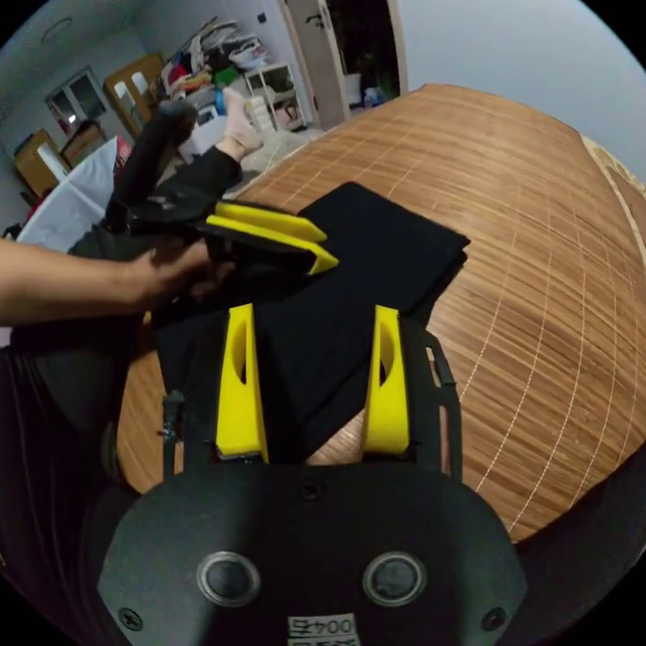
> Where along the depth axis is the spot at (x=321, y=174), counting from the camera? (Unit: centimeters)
Roughly 30.9 cm.
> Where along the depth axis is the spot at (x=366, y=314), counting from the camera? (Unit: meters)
Close to 0.191 m.
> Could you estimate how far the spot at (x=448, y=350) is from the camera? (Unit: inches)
Approximately 7.0 in.
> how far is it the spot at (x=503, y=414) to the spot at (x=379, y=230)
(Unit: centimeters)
21.3 cm or so.
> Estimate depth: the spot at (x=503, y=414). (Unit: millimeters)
Looks like 148 mm.
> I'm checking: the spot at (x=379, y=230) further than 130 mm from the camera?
Yes
